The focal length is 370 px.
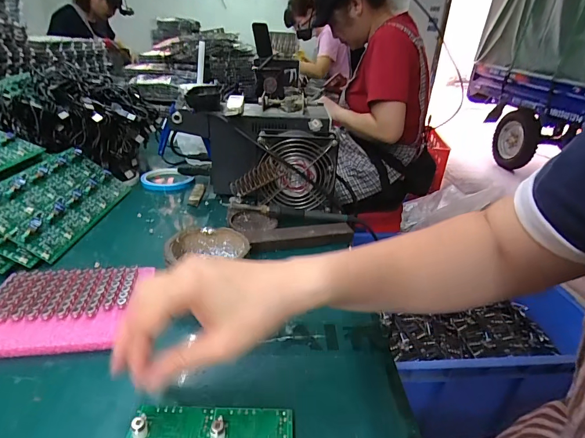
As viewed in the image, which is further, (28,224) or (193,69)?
(193,69)

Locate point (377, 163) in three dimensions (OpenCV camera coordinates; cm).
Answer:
(25.6, -16.7, 110.0)

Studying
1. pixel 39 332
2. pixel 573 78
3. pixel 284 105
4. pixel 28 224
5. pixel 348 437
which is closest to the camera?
pixel 348 437

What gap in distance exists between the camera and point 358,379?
1.002ft

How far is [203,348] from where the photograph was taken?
24.2cm

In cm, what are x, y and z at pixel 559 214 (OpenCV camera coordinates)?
(19.3, -0.4, 26.4)

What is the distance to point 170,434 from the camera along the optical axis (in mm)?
244

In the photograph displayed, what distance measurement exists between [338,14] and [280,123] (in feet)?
2.154

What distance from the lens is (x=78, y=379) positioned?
286 mm

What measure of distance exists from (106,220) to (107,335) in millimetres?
249

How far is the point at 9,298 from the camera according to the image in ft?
1.115

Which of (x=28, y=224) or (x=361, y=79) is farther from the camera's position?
(x=361, y=79)

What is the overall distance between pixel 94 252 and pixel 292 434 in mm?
327

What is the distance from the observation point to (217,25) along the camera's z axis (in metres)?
2.481

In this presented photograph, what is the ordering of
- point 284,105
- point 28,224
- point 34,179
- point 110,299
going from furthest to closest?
point 284,105 → point 34,179 → point 28,224 → point 110,299

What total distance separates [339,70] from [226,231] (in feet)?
6.713

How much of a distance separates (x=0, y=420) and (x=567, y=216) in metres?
0.422

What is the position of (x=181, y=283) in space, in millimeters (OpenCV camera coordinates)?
(-75, 43, 245)

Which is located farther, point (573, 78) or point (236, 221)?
point (573, 78)

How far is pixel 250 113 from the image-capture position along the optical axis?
56.6 cm

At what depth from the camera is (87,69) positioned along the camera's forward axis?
1017mm

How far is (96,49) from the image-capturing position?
1038mm

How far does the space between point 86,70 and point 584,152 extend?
115.1cm
